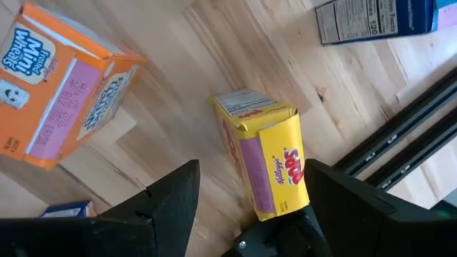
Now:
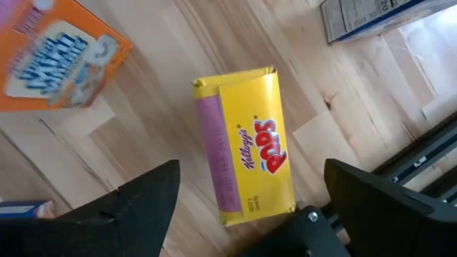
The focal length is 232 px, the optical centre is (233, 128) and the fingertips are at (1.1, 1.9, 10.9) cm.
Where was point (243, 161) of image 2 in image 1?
[277, 179]
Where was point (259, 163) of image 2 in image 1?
[287, 179]
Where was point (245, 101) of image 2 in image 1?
[277, 138]
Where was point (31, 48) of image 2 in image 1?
[95, 103]
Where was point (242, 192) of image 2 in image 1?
[276, 199]
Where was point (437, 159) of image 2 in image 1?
[405, 135]
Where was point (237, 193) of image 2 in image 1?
[272, 200]
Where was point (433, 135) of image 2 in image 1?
[404, 116]
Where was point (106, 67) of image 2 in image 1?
[128, 85]
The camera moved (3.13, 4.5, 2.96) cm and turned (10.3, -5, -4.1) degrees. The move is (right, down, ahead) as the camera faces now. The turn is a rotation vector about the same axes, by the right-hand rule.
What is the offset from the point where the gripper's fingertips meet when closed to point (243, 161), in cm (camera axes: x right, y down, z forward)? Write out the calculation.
In image 1: (277, 179)
Lens distortion: small
Without the rotation = (277, 179) rotated by (-10.3, 5, 4.1) degrees = (296, 231)
Shift in y = 231 - 161 = 70 px
Pixels from centre = 231 - 128 = 103 px
Depth = (focal length * move down - pixels from centre * move ahead) / shift = (232 * 4.5 - 103 * 2.96) / 70 = (1044 - 304.88) / 70 = 739.12 / 70 = 10.6 cm
Right of the camera = (x - centre x) * depth / focal length = (243 - 233) * 10.6 / 232 = 0.5 cm
Down from the camera = (y - centre y) * depth / focal length = (161 - 128) * 10.6 / 232 = 1.5 cm
Offset = (right, down, depth) - fingertips = (0.5, 1.5, 10.6) - (1.1, 1.9, 10.9) = (-0.6, -0.4, -0.3) cm
Is that point where the fingertips would close? yes
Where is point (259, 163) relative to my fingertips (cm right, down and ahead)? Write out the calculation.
In image 1: (287, 179)
Lens distortion: small
Without the rotation = (287, 179) rotated by (-10.3, 5, 4.1) degrees = (307, 232)
Shift in y = 232 - 163 = 69 px
Pixels from centre = 232 - 128 = 104 px
Depth = (focal length * move down - pixels from centre * move ahead) / shift = (232 * 4.5 - 104 * 2.96) / 69 = (1044 - 307.84) / 69 = 736.16 / 69 = 10.7 cm
Right of the camera = (x - centre x) * depth / focal length = (259 - 233) * 10.7 / 232 = 1.2 cm
Down from the camera = (y - centre y) * depth / focal length = (163 - 128) * 10.7 / 232 = 1.6 cm
Offset = (right, down, depth) - fingertips = (1.2, 1.6, 10.7) - (1.1, 1.9, 10.9) = (0.1, -0.3, -0.2) cm
Is that point where the fingertips would close? yes
